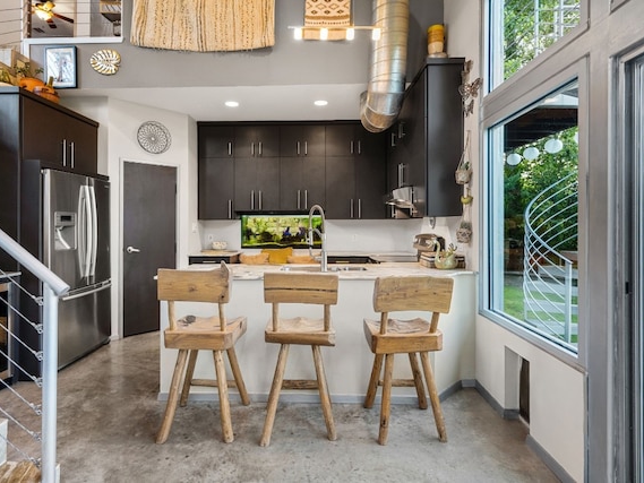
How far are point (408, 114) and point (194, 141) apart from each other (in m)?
2.96

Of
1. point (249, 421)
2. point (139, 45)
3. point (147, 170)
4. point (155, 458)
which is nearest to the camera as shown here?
point (155, 458)

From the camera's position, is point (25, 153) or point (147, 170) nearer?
point (25, 153)

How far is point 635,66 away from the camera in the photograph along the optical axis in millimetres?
1664

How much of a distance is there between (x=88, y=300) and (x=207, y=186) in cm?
220

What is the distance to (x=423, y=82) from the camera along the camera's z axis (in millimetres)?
3289

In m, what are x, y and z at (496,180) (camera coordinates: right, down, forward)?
(1.28, -0.45, 2.96)

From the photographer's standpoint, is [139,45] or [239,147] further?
[239,147]

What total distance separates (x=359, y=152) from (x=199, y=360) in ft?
11.9

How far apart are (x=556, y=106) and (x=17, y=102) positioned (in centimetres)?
398

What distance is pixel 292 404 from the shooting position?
110 inches

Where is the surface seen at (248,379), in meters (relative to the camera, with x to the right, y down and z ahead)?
(-0.53, 1.00, 2.86)

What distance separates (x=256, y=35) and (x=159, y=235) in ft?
8.35

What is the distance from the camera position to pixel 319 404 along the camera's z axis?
9.21ft

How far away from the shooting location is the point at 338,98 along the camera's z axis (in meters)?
4.49

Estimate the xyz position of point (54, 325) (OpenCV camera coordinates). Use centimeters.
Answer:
(-101, 32, 148)

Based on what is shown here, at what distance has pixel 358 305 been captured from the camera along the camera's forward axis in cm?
288

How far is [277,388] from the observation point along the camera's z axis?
7.65ft

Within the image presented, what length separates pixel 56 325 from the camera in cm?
149

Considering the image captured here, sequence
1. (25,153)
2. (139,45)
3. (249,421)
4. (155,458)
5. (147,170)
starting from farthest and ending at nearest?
(147,170), (139,45), (25,153), (249,421), (155,458)

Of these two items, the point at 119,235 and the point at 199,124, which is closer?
the point at 119,235

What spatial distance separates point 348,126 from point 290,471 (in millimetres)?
4410

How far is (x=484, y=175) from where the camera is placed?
3011 millimetres
